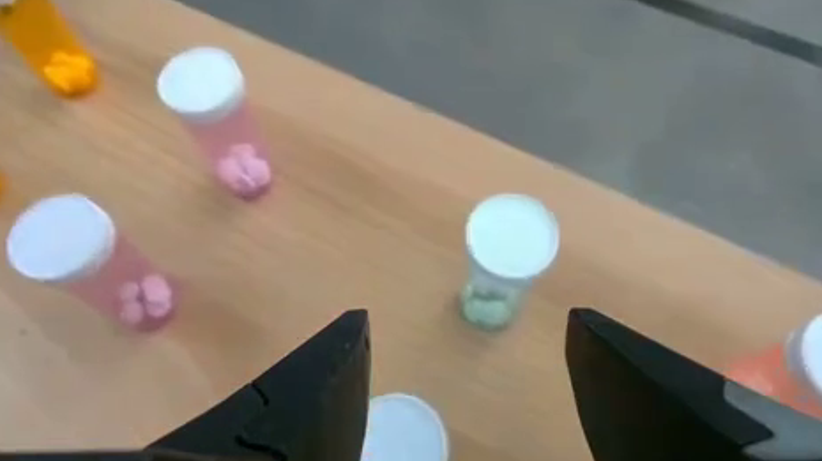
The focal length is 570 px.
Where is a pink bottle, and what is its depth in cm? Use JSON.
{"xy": [68, 249], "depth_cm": 15.6}
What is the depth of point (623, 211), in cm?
23.1
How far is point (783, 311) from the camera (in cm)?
21.5
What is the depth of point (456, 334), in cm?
21.0
